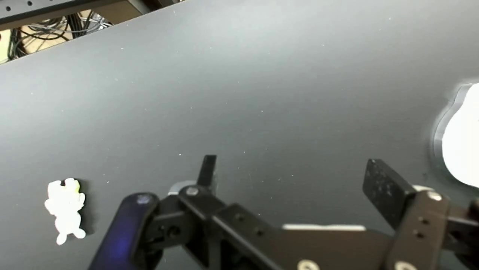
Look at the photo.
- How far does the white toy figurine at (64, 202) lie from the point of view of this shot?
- about 41 centimetres
